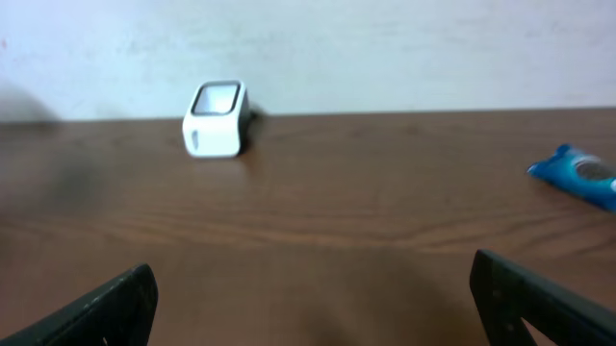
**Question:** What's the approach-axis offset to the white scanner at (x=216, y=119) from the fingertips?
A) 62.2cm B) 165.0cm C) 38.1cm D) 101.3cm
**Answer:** C) 38.1cm

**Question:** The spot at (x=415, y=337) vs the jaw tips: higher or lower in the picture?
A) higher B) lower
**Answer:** B) lower

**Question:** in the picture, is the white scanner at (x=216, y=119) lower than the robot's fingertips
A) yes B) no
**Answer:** B) no

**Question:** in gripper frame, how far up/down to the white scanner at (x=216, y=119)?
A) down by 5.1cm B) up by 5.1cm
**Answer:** A) down by 5.1cm

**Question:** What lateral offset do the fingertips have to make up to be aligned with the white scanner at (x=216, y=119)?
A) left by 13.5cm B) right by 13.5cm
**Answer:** A) left by 13.5cm

